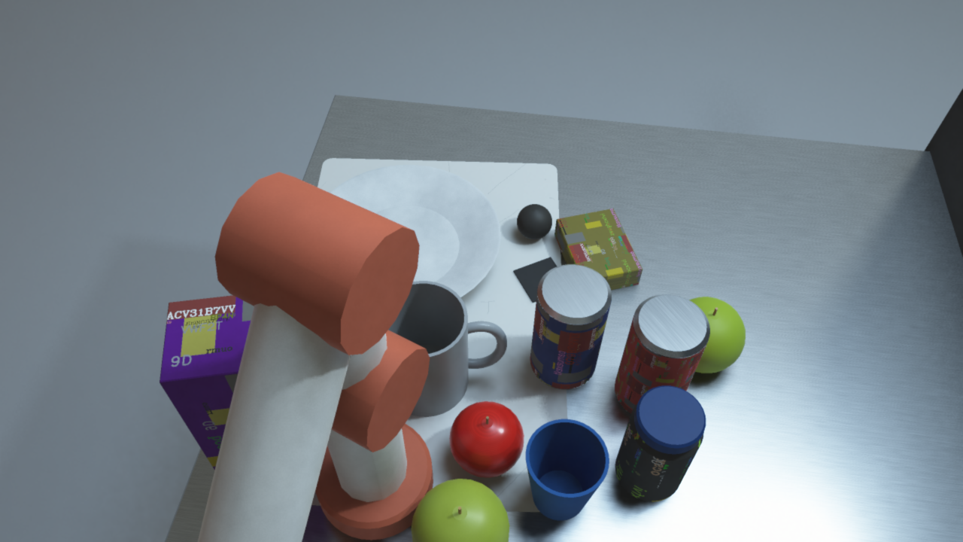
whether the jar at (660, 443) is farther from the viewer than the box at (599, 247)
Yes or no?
No.
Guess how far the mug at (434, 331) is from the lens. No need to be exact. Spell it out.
Seventy-eight centimetres.
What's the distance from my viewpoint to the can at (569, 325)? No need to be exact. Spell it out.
Sixty-eight centimetres.
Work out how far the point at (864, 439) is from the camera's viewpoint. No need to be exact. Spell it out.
Seventy-four centimetres.
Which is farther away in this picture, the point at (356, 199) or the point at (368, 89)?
The point at (368, 89).
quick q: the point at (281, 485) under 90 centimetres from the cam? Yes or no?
Yes.
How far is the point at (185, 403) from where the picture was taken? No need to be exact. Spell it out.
Fifty-eight centimetres.
